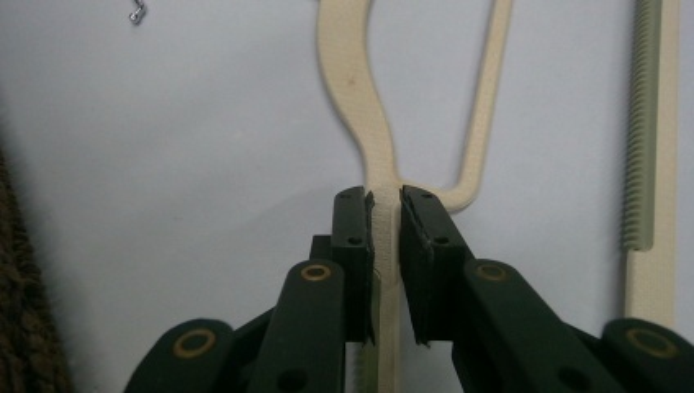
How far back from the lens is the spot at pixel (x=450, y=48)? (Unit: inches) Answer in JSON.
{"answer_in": 4.4}
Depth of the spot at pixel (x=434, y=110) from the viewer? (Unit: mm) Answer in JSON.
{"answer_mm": 111}
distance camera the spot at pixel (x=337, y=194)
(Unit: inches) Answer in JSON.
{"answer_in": 3.7}
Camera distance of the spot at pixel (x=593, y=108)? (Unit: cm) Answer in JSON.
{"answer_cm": 10.4}
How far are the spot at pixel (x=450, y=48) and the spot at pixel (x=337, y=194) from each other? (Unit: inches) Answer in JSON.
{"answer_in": 2.4}
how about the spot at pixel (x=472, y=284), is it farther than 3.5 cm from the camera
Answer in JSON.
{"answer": true}
